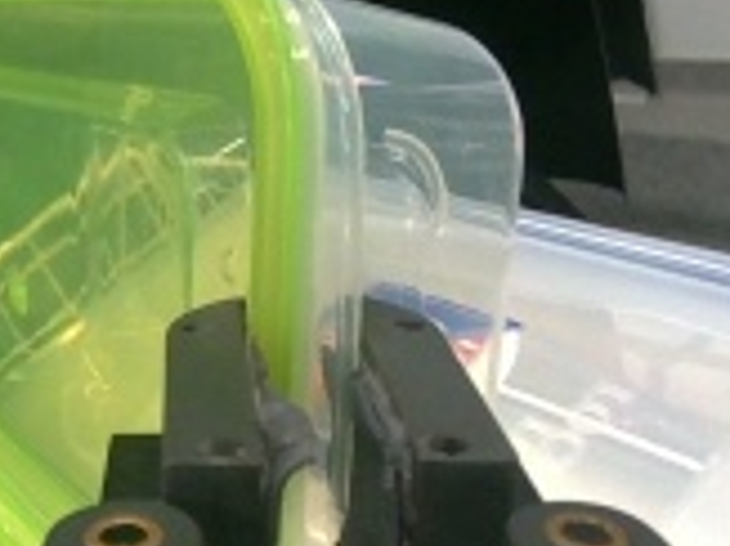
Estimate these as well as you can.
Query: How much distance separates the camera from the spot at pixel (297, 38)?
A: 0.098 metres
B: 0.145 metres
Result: A
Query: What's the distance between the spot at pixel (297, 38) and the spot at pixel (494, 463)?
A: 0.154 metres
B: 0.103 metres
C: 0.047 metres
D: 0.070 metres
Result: C
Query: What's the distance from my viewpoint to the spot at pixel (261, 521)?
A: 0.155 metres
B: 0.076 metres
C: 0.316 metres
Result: B
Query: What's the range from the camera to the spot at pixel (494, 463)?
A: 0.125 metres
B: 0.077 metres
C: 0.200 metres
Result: B
